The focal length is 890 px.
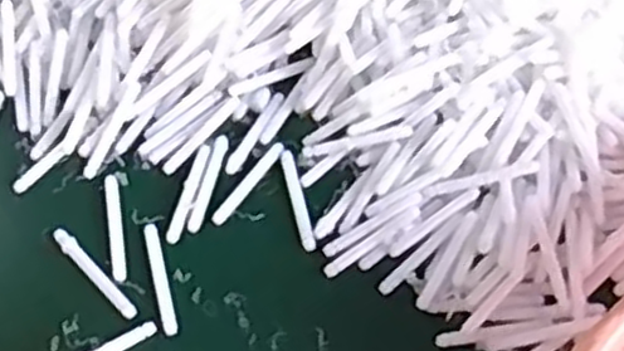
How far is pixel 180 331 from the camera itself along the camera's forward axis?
0.420m

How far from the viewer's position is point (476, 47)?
495 mm

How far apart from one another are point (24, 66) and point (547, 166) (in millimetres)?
287

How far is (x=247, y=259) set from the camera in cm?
44.5

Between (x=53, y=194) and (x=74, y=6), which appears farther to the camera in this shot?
(x=74, y=6)

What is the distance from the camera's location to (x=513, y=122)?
0.482 m

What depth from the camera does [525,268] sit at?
447 millimetres

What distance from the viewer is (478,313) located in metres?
0.437

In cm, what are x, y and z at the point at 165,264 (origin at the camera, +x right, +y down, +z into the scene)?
(-7.3, 4.5, 43.8)

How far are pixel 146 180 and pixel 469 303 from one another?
17.5 centimetres

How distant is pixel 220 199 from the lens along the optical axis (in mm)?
459

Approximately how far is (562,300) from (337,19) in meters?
0.193

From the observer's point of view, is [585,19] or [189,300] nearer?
[189,300]

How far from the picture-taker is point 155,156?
0.468m

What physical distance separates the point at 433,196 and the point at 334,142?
0.060 m

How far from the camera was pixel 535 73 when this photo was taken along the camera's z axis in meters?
0.493

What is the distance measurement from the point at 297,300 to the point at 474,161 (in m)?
0.120

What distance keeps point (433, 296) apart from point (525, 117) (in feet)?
0.372

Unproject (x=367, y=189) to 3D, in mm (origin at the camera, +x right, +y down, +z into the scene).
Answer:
(29, 7, 469)

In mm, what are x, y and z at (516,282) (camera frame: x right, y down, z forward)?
(100, 53, 445)
